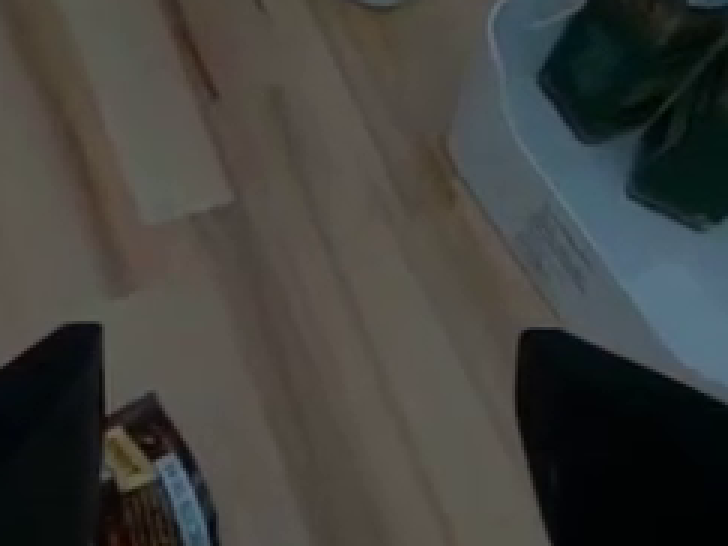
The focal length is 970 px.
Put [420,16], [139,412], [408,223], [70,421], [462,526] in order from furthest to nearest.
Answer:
[420,16], [408,223], [462,526], [139,412], [70,421]

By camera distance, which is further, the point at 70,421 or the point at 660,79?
the point at 660,79

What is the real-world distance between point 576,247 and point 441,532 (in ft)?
0.396

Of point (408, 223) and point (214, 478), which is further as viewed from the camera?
point (408, 223)

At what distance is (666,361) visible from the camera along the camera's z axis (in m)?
0.380

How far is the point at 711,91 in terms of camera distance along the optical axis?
0.406m

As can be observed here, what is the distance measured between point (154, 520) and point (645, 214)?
26.0 centimetres

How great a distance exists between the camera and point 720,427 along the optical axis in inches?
3.33

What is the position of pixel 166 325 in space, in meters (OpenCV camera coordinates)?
(-0.080, 0.021, 0.388)

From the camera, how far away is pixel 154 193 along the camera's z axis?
40.9 centimetres

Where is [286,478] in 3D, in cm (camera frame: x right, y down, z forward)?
(-3.1, 7.8, 37.7)

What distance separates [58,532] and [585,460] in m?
0.048

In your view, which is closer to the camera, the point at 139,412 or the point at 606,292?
the point at 139,412

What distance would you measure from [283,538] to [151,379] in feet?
0.254

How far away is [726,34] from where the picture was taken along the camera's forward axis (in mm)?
404

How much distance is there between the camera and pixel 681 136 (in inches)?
16.67

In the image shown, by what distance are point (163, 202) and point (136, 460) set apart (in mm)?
120

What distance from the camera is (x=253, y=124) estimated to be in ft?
1.424

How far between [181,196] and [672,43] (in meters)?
0.209

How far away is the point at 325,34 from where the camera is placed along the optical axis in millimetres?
464

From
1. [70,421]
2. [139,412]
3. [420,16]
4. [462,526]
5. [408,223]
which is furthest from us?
[420,16]

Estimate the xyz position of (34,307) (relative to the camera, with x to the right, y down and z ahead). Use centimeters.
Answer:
(-13.1, 1.4, 37.6)

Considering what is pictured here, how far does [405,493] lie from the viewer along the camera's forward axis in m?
0.387
